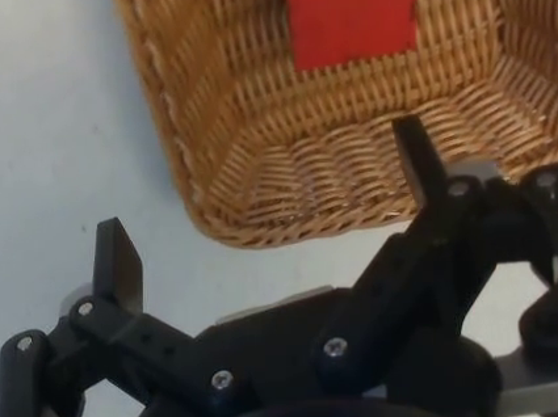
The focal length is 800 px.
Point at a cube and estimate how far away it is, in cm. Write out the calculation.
Location: (352, 15)
Edge pixels: (289, 19), (415, 19)
Span in pixels = 415 − 289 = 126 px
Actual span ≈ 5.0 cm
Distance from the camera = focal length × actual span / span in pixels = 800 × 5.0 / 126 = 31.7 cm
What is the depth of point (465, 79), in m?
0.397
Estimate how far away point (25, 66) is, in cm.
41.1
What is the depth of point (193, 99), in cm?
37.3
